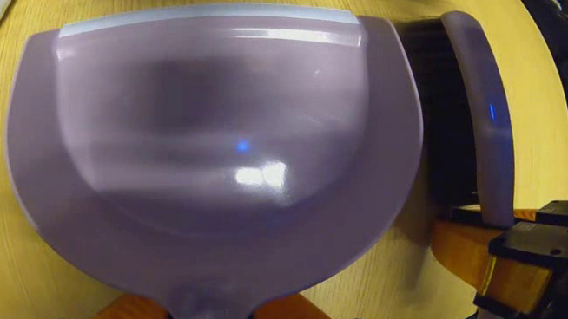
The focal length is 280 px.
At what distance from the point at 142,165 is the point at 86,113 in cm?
4.3

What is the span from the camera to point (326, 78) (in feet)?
0.451

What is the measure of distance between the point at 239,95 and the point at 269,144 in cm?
3.0

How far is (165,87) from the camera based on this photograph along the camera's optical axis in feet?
0.393

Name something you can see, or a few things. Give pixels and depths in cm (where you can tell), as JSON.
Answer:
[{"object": "broom", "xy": [479, 113]}, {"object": "pale lilac dustpan", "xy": [210, 139], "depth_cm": 12.6}]

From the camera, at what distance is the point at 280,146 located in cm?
13.4

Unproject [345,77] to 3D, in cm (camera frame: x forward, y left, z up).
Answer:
(14.0, -3.4, 4.8)

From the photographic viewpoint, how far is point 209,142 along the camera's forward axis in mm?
126

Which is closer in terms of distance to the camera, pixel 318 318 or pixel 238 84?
pixel 318 318

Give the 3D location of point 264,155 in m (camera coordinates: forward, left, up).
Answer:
(0.132, 0.009, 0.002)

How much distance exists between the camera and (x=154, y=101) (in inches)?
4.69

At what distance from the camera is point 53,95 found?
0.104 m

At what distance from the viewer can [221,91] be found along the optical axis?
0.126 metres

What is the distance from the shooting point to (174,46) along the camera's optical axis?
0.119 m

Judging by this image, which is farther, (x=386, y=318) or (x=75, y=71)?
(x=386, y=318)

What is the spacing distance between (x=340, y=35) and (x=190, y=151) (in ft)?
0.349

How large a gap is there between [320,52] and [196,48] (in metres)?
0.063
